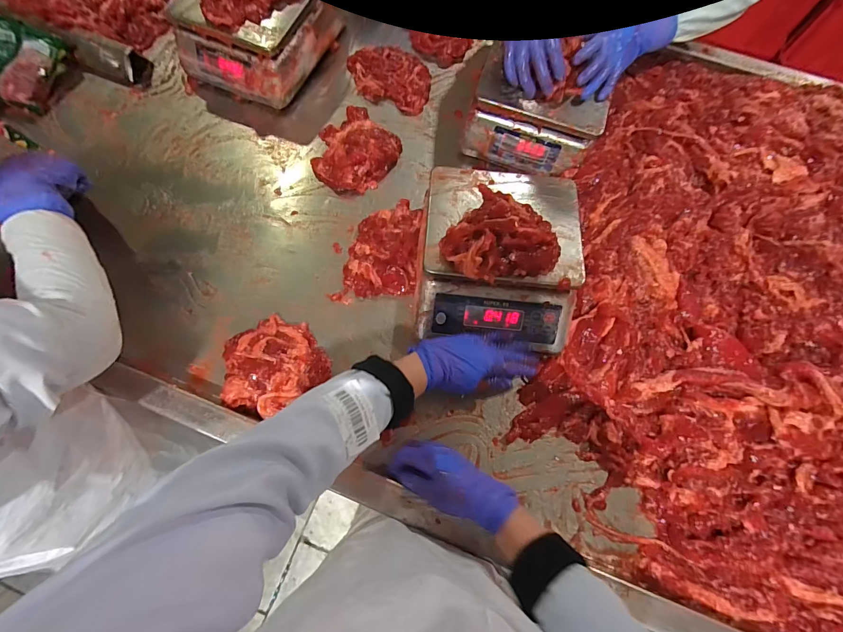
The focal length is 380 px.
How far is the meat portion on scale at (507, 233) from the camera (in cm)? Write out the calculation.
Edge pixels: (465, 212), (549, 272)
True span: about 13.9 cm
Apparent span = sqrt((549 - 465)^2 + (272 - 212)^2) = 103 px
Depth = focal length * true span / apparent span = 380 * 13.9 / 103 = 51.3 cm
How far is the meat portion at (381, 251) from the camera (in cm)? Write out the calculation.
Edge pixels: (400, 199), (400, 296)
True span: about 16.0 cm
Apparent span = 296 - 199 = 97 px
Depth = focal length * true span / apparent span = 380 * 16.0 / 97 = 62.7 cm
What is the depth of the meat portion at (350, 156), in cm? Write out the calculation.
Edge pixels: (379, 125), (326, 186)
True span: about 14.9 cm
Apparent span = sqrt((379 - 326)^2 + (186 - 125)^2) = 81 px
Depth = focal length * true span / apparent span = 380 * 14.9 / 81 = 69.9 cm
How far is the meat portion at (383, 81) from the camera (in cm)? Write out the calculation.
Edge pixels: (351, 77), (431, 77)
True span: about 16.1 cm
Apparent span = 431 - 351 = 80 px
Depth = focal length * true span / apparent span = 380 * 16.1 / 80 = 76.5 cm
